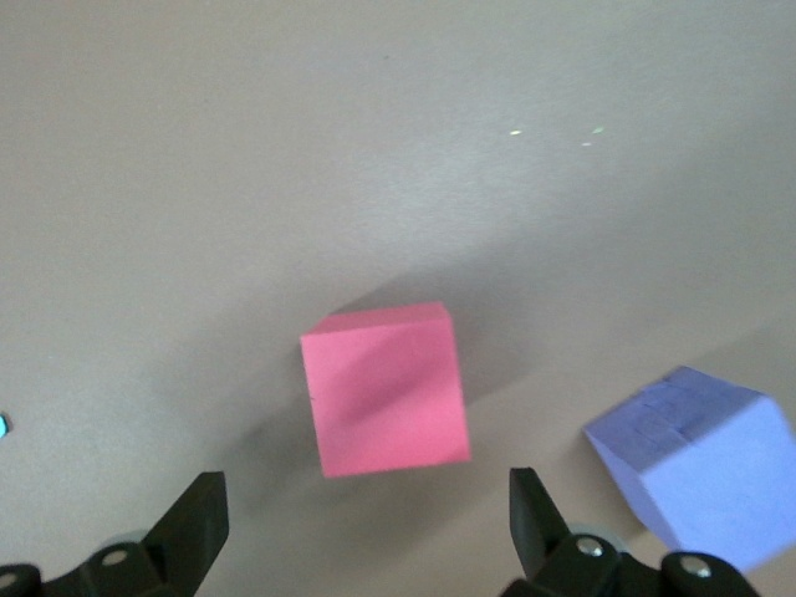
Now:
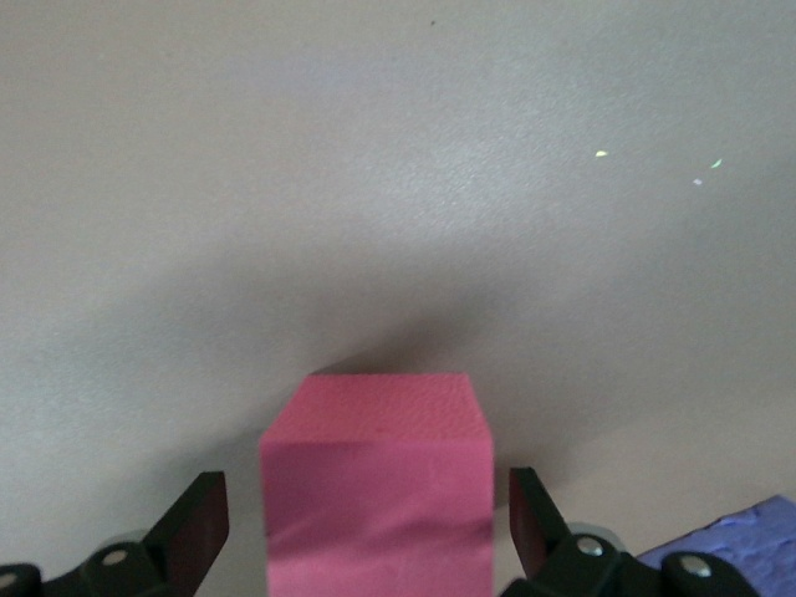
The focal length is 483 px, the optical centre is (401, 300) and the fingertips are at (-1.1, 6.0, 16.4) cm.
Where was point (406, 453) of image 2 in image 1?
[397, 333]
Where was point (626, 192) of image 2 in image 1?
[536, 158]
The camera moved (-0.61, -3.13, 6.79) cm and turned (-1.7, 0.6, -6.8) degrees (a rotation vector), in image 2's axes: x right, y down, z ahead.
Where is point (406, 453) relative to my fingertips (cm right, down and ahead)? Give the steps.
Same point in image 1: (397, 333)
Lens distortion: small
Corrected for the turn = (397, 333) rotated by (1.7, -0.6, 6.8) degrees = (389, 318)
Disparity in y = 318 − 453 = -135 px
Pixels from centre = 318 − 300 = 18 px
Depth = (focal length × move down − pixels from centre × move ahead) / disparity = (483 × (-3.13) − 18 × 6.79) / (-135) = (-1511.79 − 122.22) / (-135) = -1634.01 / (-135) = 12.1 cm
Right of the camera = (x − centre x) × depth / focal length = (406 − 401) × 12.1 / 483 = 0.1 cm
Down from the camera = (y − centre y) × depth / focal length = (453 − 300) × 12.1 / 483 = 3.8 cm
From the fingertips = (right, down, depth) − fingertips = (0.1, 3.8, 12.1) − (-1.1, 6.0, 16.4) = (1.2, -2.2, -4.3) cm
If I closed now, would that point be between the fingertips? no
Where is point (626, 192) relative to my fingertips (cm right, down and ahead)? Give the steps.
Same point in image 1: (536, 158)
Lens distortion: small
Corrected for the turn = (536, 158) rotated by (1.7, -0.6, 6.8) degrees = (549, 160)
Disparity in x = 549 − 626 = -77 px
Pixels from centre = 549 − 401 = 148 px
Depth = (focal length × move right − pixels from centre × move ahead) / disparity = (483 × (-0.61) − 148 × 6.79) / (-77) = (-294.63 − 1004.92) / (-77) = -1299.55 / (-77) = 16.9 cm
Right of the camera = (x − centre x) × depth / focal length = (626 − 401) × 16.9 / 483 = 7.9 cm
Down from the camera = (y − centre y) × depth / focal length = (192 − 300) × 16.9 / 483 = -3.8 cm
From the fingertips = (right, down, depth) − fingertips = (7.9, -3.8, 16.9) − (-1.1, 6.0, 16.4) = (9.0, -9.8, 0.5) cm
If I closed now, would that point be between the fingertips? no
